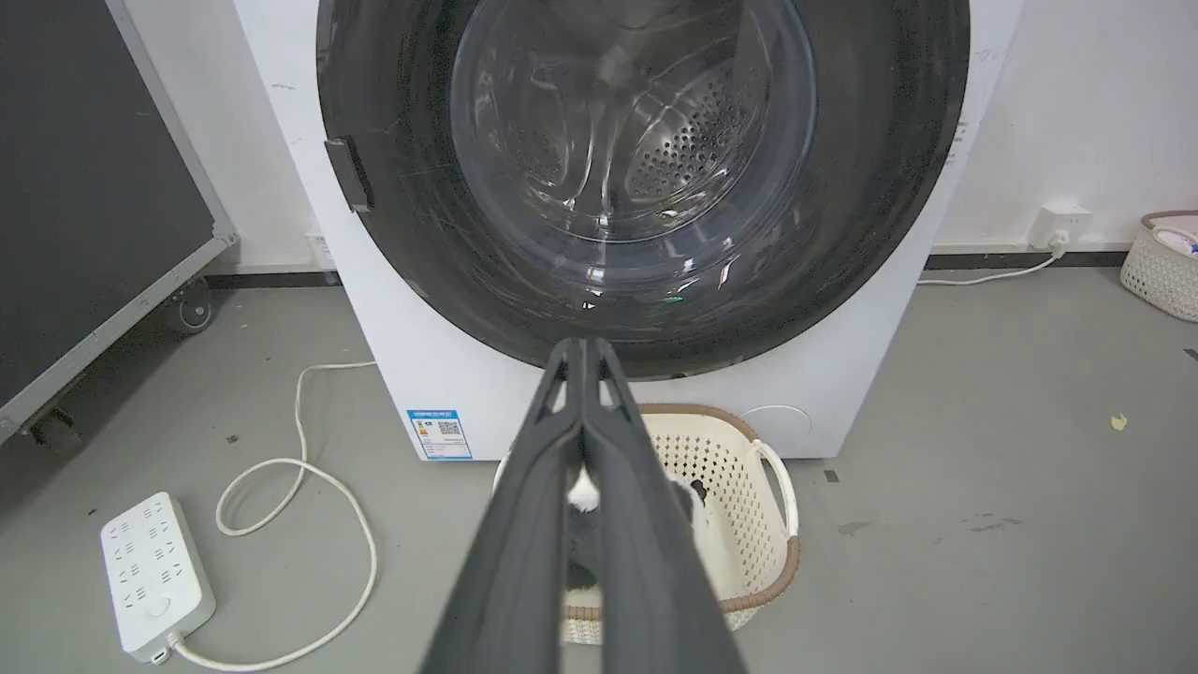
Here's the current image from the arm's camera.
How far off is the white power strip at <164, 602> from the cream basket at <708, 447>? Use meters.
0.700 meters
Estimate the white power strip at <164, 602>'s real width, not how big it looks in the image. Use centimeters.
11.2 centimeters
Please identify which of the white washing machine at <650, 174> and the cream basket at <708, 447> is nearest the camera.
the white washing machine
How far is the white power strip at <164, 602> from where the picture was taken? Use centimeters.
53.0 centimeters
